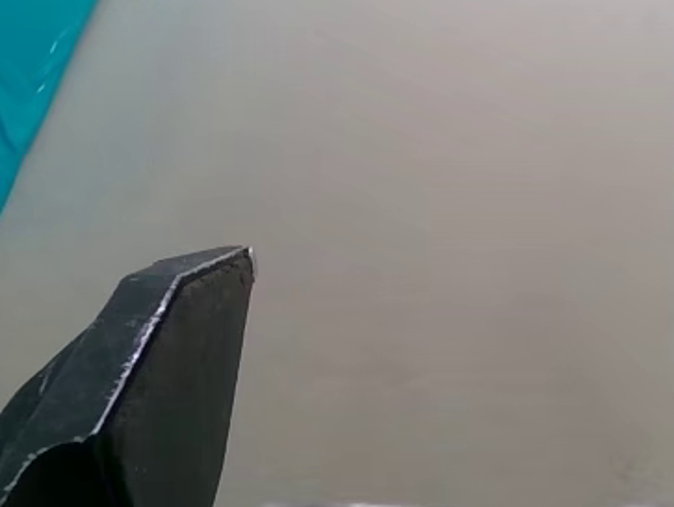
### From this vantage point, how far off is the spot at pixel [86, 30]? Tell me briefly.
The camera is 21.6 cm from the spot at pixel [86, 30].

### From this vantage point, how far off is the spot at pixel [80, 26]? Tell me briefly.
The camera is 21.2 cm from the spot at pixel [80, 26].

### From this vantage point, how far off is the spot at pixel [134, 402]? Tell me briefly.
The camera is 6.5 cm from the spot at pixel [134, 402].

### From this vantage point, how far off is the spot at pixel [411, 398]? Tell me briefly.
The camera is 10.8 cm from the spot at pixel [411, 398].

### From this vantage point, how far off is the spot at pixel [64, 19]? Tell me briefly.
The camera is 20.3 cm from the spot at pixel [64, 19].

